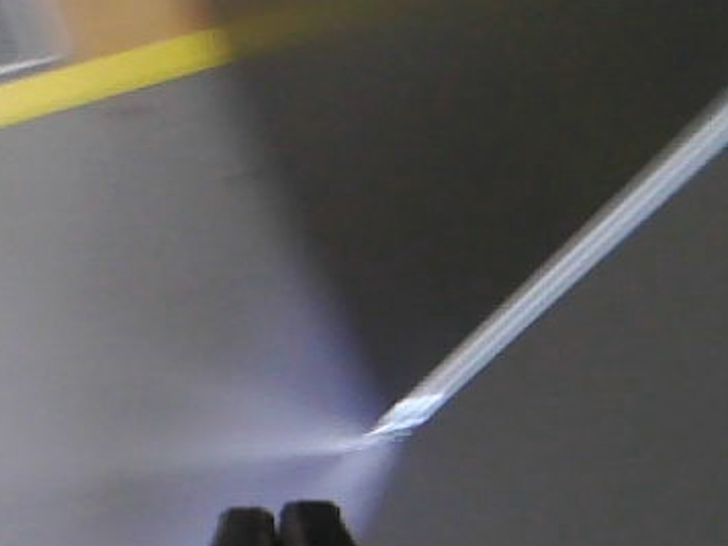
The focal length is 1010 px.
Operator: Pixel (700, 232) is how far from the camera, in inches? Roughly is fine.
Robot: ~24 in
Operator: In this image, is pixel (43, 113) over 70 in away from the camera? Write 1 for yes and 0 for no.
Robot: 0
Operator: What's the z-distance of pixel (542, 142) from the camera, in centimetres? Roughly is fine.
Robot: ~72 cm
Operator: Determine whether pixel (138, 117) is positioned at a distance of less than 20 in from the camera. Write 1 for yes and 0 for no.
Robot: 0
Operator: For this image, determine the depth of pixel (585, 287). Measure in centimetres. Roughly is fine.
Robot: ~71 cm
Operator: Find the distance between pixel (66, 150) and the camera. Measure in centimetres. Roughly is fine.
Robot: ~122 cm
